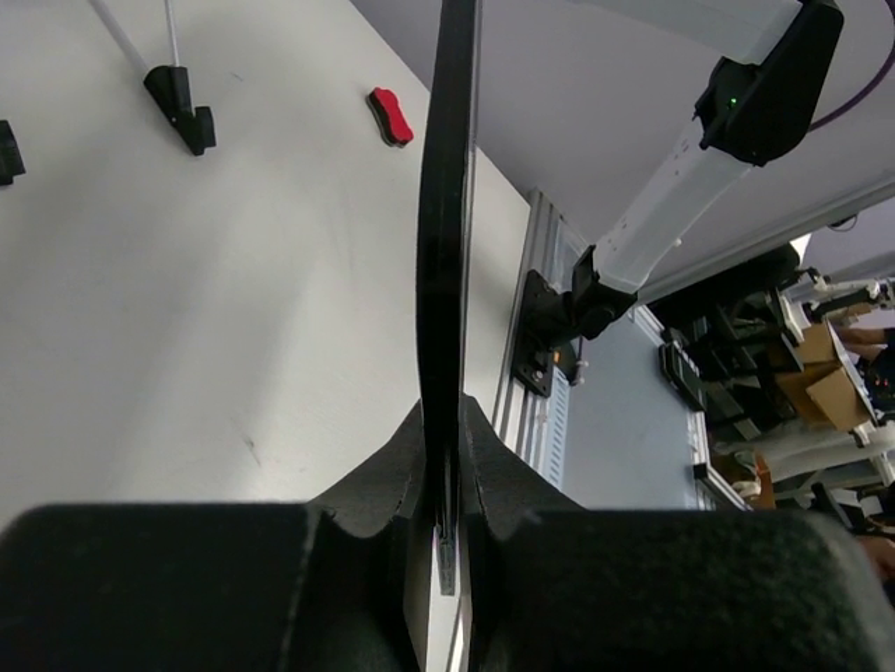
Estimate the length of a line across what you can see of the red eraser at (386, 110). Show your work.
Physical size: about 7.4 cm
Edges: (377, 89), (403, 146)
Size in the image = sqrt((403 - 377)^2 + (146 - 89)^2) = 63 px
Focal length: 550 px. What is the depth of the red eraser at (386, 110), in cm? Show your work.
Distance from the camera = focal length * physical size / size in the image = 550 * 7.4 / 63 = 64.6 cm
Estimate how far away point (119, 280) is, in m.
0.373
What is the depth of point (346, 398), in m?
0.482
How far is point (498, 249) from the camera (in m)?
0.778
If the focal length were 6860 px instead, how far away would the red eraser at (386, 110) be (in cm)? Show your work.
Distance from the camera = focal length * physical size / size in the image = 6860 * 7.4 / 63 = 805.8 cm
